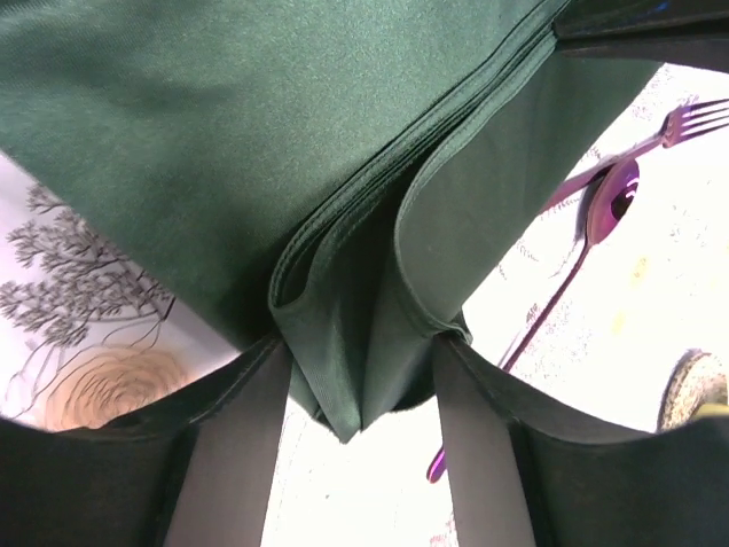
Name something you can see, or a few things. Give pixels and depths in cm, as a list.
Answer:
- napkin [342, 376]: 16.2 cm

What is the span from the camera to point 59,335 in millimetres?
119

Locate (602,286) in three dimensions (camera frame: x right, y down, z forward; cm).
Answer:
(15.5, 0.8, 29.1)

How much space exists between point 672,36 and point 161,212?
186 millimetres

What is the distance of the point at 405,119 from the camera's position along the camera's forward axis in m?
0.166

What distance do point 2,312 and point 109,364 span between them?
0.029 metres

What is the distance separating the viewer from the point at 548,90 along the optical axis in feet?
0.665

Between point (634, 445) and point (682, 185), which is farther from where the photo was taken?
point (682, 185)

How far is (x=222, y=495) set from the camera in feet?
0.261

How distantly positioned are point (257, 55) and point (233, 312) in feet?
0.255

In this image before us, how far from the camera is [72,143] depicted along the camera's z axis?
0.109 meters

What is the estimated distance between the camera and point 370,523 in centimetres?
21.2

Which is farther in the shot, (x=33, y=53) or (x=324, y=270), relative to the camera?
(x=324, y=270)

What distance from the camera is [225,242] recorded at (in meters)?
0.138

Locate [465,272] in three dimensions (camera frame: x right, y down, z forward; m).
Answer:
(0.042, 0.000, 0.187)

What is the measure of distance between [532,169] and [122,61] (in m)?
0.165

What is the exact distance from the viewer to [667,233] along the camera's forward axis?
33.2 cm

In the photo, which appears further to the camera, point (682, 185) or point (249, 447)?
point (682, 185)
